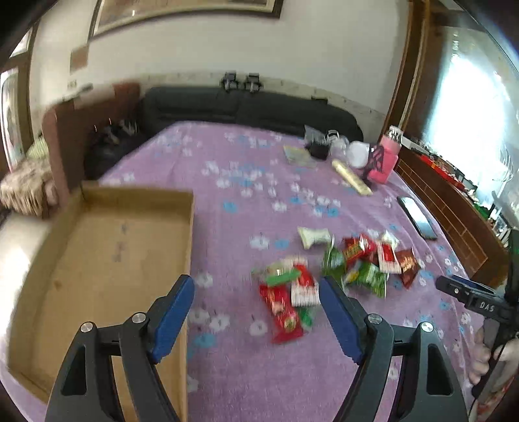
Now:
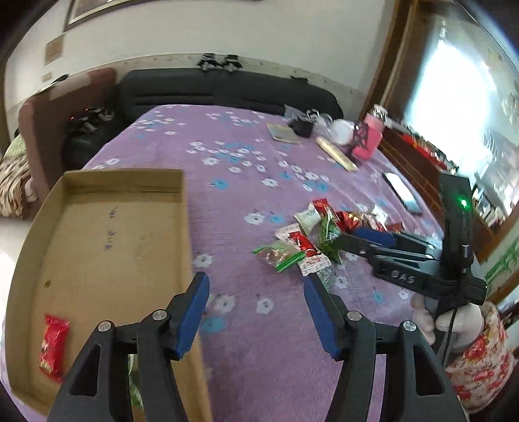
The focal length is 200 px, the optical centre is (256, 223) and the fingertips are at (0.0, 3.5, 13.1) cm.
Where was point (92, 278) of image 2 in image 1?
[99, 286]
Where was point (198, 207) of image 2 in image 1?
[205, 228]
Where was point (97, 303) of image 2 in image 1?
[101, 308]
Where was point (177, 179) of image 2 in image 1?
[188, 200]
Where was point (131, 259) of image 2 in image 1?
[137, 271]
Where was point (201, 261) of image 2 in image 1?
[203, 281]
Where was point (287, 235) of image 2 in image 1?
[290, 261]
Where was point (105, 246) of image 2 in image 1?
[114, 257]
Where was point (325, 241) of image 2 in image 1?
[326, 269]
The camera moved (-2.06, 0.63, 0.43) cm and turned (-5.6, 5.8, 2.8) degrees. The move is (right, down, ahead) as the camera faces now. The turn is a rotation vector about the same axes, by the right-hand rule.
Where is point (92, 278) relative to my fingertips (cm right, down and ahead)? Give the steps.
In image 1: (99, 286)
Lens distortion: too large to triangulate
Depth ≈ 14.8 cm
Right of the camera ≈ -16.9 cm
Down from the camera ≈ 5.6 cm
From the fingertips = (right, down, depth) - fingertips = (-16.9, 5.6, 14.8) - (0.0, 3.5, 13.1) = (-16.9, 2.1, 1.7) cm
Between the fingers? no
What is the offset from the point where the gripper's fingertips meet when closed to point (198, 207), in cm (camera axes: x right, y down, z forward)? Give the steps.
In image 1: (205, 228)
Lens distortion: small
With the camera's turn undone = (205, 228) rotated by (5.6, -5.8, -2.8) degrees = (183, 211)
Parallax in x = 183 - 198 = -15 px
Pixels from centre = 183 - 256 = -73 px
Depth = (focal length × move right - pixels from centre × move ahead) / parallax = (200 × (-2.06) - (-73) × 0.43) / (-15) = (-412 - (-31.39)) / (-15) = -380.61 / (-15) = 25.4 cm
Right of the camera ≈ -7.7 cm
Down from the camera ≈ -2.2 cm
From the fingertips = (right, down, depth) - fingertips = (-7.7, -2.2, 25.4) - (0.0, 3.5, 13.1) = (-7.7, -5.7, 12.3) cm
Between the fingers? no
